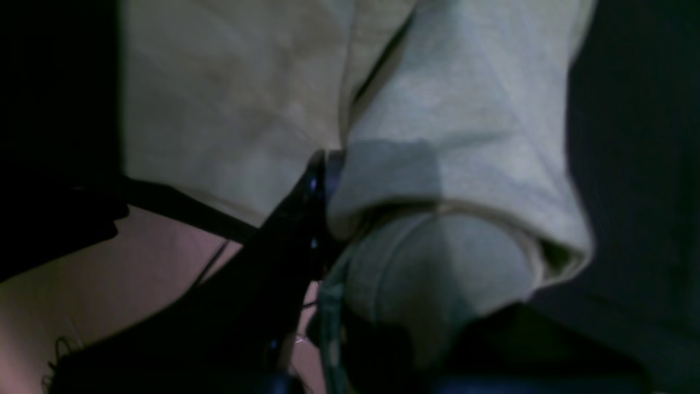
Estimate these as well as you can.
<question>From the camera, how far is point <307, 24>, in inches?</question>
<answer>7.0</answer>
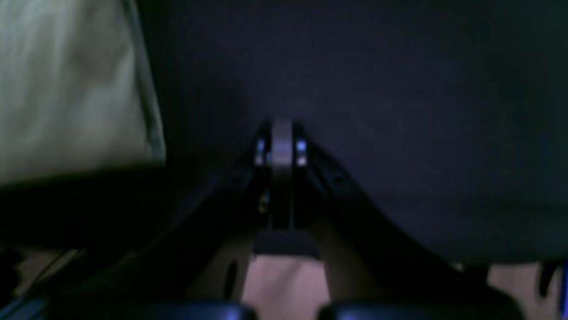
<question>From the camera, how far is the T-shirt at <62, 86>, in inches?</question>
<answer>6.8</answer>
